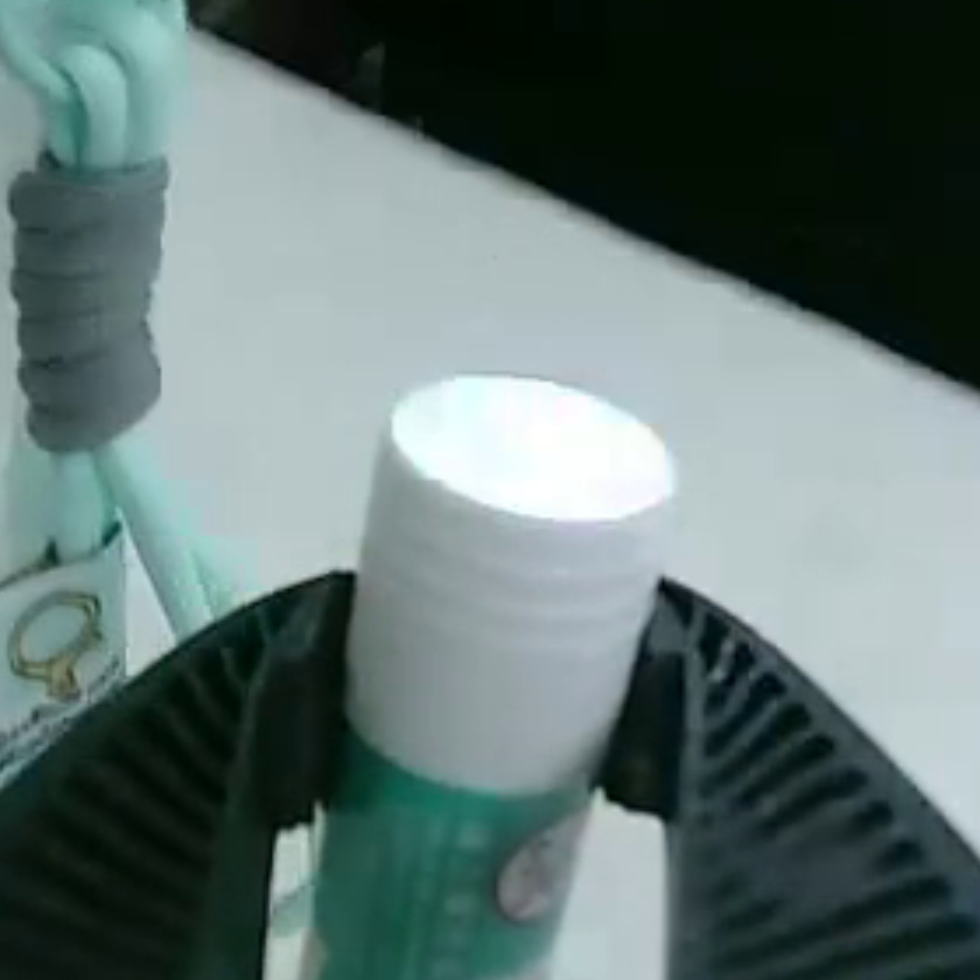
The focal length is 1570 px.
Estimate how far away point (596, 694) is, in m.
0.12
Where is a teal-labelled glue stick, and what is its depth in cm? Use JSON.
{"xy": [516, 523], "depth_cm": 11.4}
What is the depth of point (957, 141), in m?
0.66
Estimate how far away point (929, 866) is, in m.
0.10
